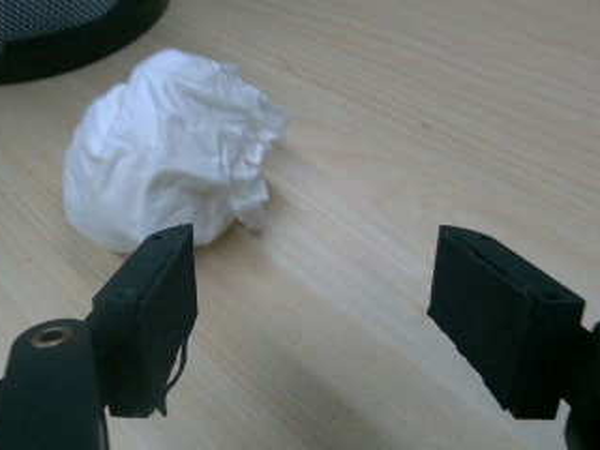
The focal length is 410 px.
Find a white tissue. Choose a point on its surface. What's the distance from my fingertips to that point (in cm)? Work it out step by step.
Where the fingertips would meet: pixel (310, 248), depth ~ 11.2 cm
White tissue: pixel (179, 134), depth ~ 13.7 cm
Ahead = object depth - fingertip depth = 13.7 - 11.2 = 2.5 cm
Right of the fingertips ~ -4.2 cm
Down from the fingertips ~ -3.7 cm
Straight-line distance = sqrt(ahead**2 + right**2 + down**2) = sqrt(2.5**2 + (-4.2)**2 + (-3.7)**2) = 6.1 cm
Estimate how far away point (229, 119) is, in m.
0.15
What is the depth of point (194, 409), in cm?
13.7
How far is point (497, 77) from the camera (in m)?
0.23
